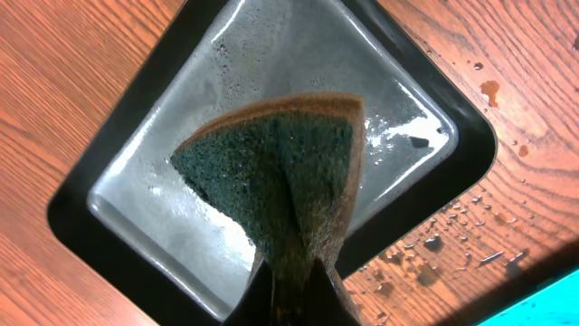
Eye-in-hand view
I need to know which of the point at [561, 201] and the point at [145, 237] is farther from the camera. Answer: I think the point at [145, 237].
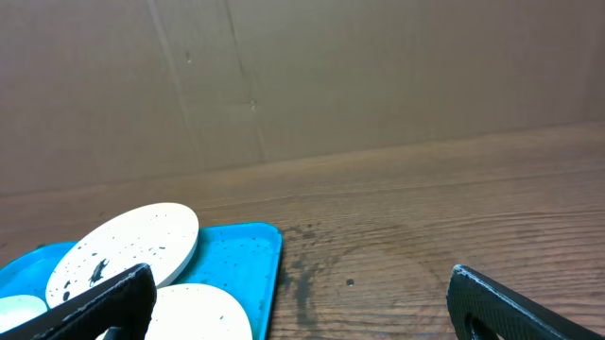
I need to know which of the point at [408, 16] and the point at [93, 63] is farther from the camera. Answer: I think the point at [93, 63].
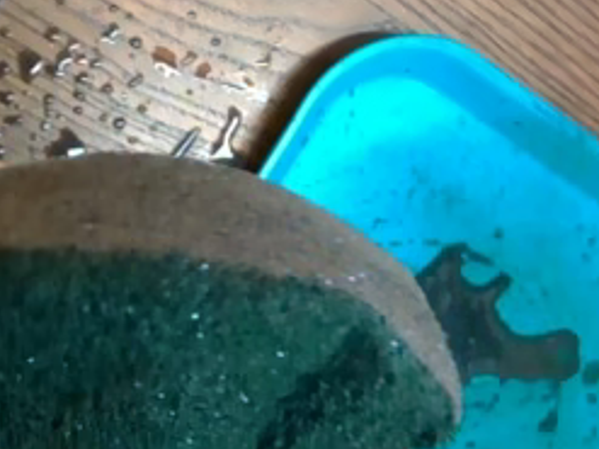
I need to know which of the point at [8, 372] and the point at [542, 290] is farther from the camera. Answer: I think the point at [542, 290].
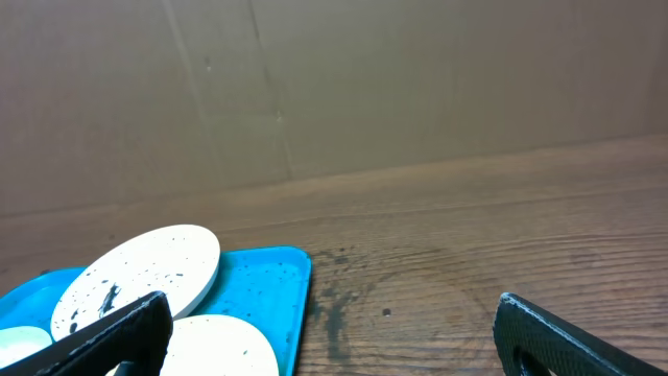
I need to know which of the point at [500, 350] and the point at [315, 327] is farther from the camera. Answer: I think the point at [315, 327].
